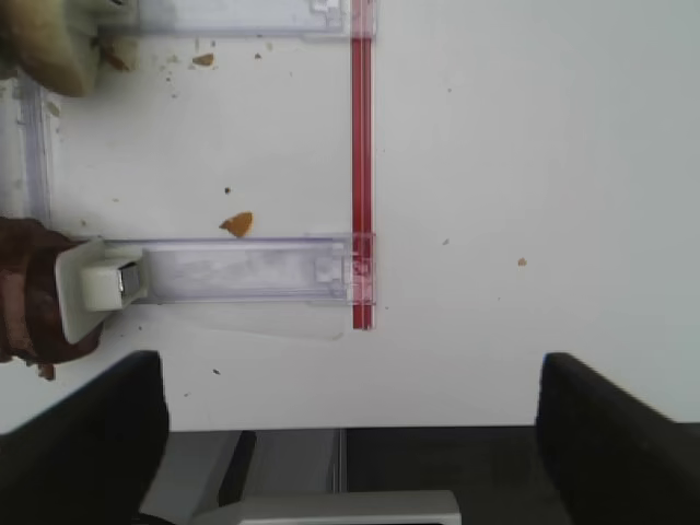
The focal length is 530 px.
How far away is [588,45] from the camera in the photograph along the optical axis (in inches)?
10.63

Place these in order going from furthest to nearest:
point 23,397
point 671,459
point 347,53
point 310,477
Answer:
point 310,477 > point 23,397 > point 347,53 > point 671,459

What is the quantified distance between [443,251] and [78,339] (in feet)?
0.58

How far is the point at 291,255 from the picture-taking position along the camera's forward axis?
11.07 inches

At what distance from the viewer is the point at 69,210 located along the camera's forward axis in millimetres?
274

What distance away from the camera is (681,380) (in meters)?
0.30

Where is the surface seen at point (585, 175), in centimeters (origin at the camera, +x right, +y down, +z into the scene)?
(12.1, -3.7, 28.0)

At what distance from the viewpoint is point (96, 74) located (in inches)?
10.39

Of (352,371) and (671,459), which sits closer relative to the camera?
(671,459)

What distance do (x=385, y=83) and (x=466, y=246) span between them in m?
0.09

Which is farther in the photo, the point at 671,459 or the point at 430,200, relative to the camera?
the point at 430,200

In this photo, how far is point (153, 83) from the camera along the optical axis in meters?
0.27

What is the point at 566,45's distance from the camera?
0.27m

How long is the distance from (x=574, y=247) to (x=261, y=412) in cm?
19.1

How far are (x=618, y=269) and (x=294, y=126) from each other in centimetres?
18.8

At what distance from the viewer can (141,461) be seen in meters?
0.11

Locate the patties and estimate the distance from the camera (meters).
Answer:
[27, 289], 0.220 meters

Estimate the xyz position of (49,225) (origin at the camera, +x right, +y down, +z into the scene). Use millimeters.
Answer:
(-154, -10, 273)
